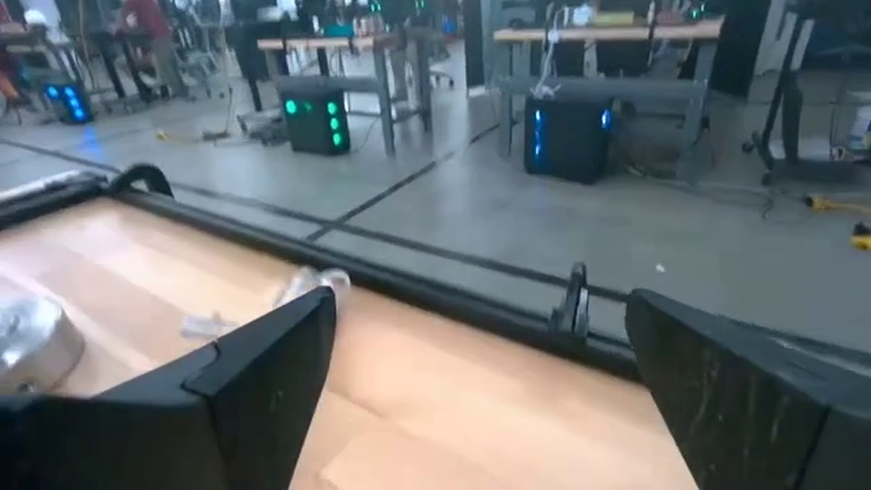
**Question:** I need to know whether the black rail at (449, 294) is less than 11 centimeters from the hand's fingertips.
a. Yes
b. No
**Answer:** b

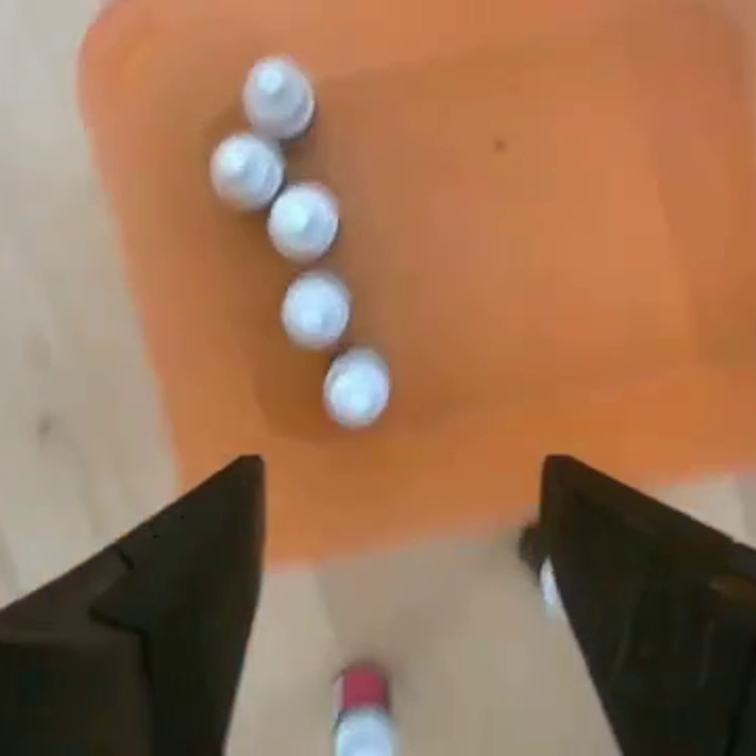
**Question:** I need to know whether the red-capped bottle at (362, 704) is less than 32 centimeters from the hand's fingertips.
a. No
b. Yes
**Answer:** b

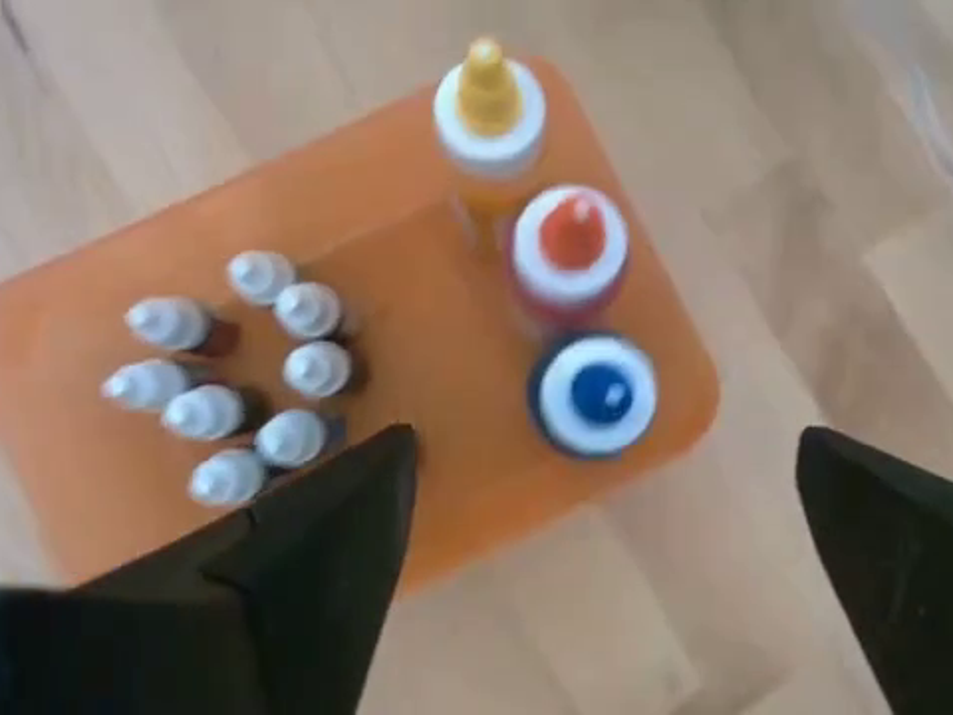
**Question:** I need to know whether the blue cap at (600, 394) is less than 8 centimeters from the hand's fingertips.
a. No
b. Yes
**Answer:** b

